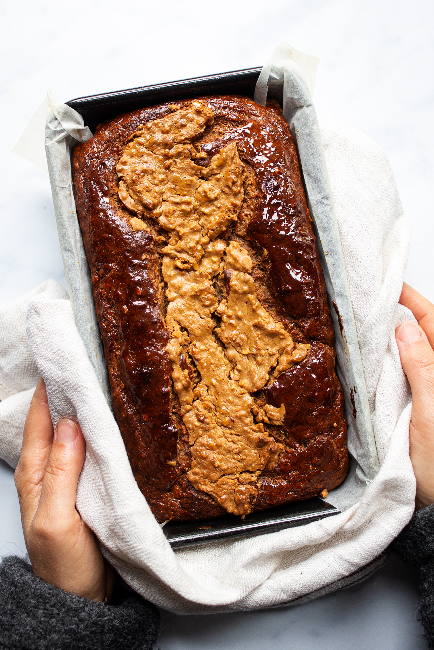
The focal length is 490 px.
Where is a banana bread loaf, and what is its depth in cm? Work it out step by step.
Pixel: (213, 307)
Edge pixels: (174, 106), (249, 512)
Size in pixels = √((249 − 174)² + (512 − 106)²) = 413 px
Real size ≈ 21.4 cm
Distance = focal length × real size / size in pixels = 490 × 21.4 / 413 = 25.4 cm
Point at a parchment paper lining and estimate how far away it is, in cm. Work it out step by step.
Pixel: (329, 245)
Edge pixels: (52, 99), (377, 469)
Size in pixels = √((377 − 52)² + (469 − 99)²) = 492 px
Real size ≈ 26.5 cm
Distance = focal length × real size / size in pixels = 490 × 26.5 / 492 = 26.4 cm
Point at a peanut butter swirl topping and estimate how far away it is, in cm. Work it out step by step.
Pixel: (198, 306)
Edge pixels: (172, 114), (250, 507)
Size in pixels = √((250 − 172)² + (507 − 114)²) = 401 px
Real size ≈ 20.7 cm
Distance = focal length × real size / size in pixels = 490 × 20.7 / 401 = 25.3 cm
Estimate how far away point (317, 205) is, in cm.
26.2
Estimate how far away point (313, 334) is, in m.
0.257
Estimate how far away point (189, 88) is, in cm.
26.2
